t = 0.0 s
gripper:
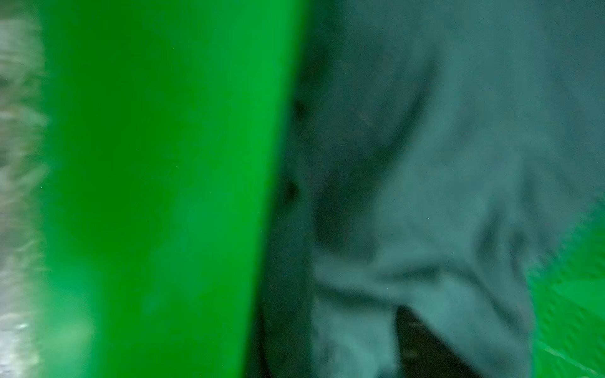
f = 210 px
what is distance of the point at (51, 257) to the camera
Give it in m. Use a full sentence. The range from the camera to the point at (51, 257) is 0.079 m.
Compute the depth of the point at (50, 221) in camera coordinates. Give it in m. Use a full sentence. The camera is separated from the point at (50, 221) by 0.078 m.
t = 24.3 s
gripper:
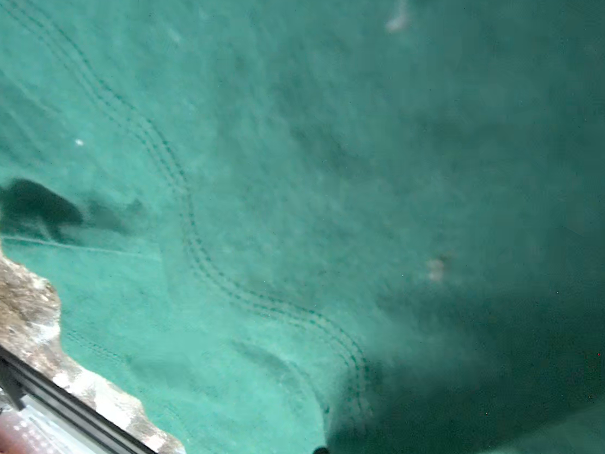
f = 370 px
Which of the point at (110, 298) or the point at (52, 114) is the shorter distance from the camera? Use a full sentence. For the point at (110, 298) versus the point at (52, 114), closer to the camera is the point at (52, 114).
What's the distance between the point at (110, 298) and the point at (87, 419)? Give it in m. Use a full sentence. Taking depth into account, the point at (110, 298) and the point at (87, 419) are 0.207 m apart.
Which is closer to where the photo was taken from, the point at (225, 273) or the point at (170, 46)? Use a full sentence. Of the point at (225, 273) and the point at (170, 46), the camera is closer to the point at (170, 46).
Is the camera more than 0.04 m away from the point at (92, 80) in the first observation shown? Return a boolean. true
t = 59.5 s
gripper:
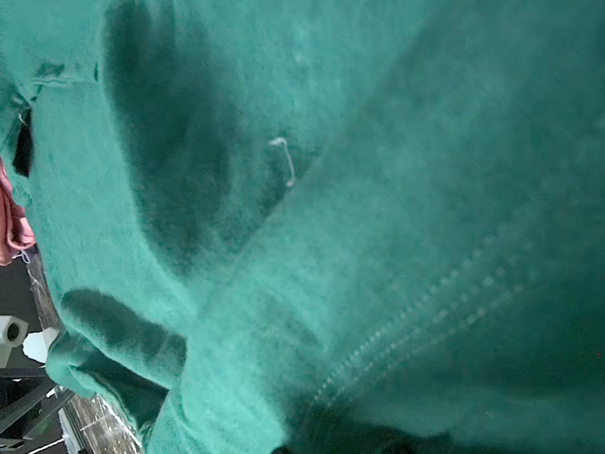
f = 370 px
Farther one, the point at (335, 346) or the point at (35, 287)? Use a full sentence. Measured from the camera, the farther of the point at (335, 346) and the point at (35, 287) is the point at (35, 287).
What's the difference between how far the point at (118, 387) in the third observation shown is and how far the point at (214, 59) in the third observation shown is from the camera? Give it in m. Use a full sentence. The point at (118, 387) in the third observation shown is farther from the camera than the point at (214, 59) in the third observation shown by 0.114 m.
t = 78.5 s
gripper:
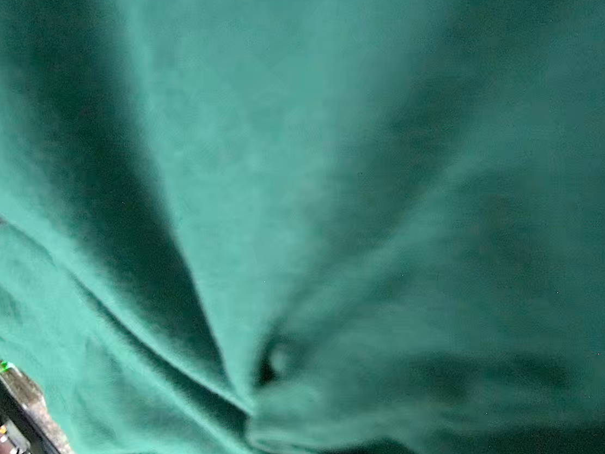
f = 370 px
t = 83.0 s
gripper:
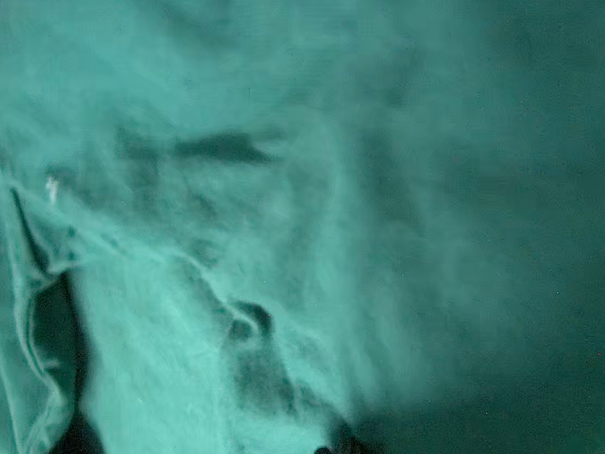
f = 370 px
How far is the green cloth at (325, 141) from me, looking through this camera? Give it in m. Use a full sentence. In this image, the depth of the green cloth at (325, 141) is roughly 0.073 m.
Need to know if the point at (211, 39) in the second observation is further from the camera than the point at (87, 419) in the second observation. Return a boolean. false
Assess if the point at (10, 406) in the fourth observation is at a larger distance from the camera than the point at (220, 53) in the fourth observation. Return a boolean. true
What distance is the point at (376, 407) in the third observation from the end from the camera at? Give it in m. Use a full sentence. The photo places the point at (376, 407) in the third observation from the end at a depth of 0.083 m.
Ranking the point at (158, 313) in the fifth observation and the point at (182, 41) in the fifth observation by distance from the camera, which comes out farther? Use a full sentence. Of the point at (158, 313) in the fifth observation and the point at (182, 41) in the fifth observation, the one farther from the camera is the point at (158, 313) in the fifth observation.
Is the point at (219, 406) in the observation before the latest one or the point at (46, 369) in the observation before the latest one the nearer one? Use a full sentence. From the camera's viewpoint, the closer of the point at (219, 406) in the observation before the latest one and the point at (46, 369) in the observation before the latest one is the point at (219, 406) in the observation before the latest one.
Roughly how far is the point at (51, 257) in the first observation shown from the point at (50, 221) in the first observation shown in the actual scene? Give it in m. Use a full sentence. A string stretched from the point at (51, 257) in the first observation shown to the point at (50, 221) in the first observation shown would measure 0.013 m.
